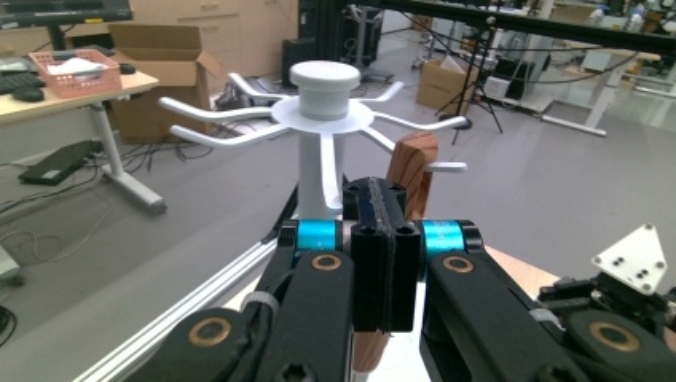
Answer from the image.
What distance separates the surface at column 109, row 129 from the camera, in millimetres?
Around 1655 millimetres

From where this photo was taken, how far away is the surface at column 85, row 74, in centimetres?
Around 117.5 centimetres

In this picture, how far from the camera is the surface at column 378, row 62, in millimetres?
Around 4206 millimetres

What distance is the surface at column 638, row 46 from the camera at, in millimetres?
Around 834 millimetres

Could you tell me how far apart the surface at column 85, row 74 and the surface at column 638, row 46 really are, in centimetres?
Around 163.5 centimetres

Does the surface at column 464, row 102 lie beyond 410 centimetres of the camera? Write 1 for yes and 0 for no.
0

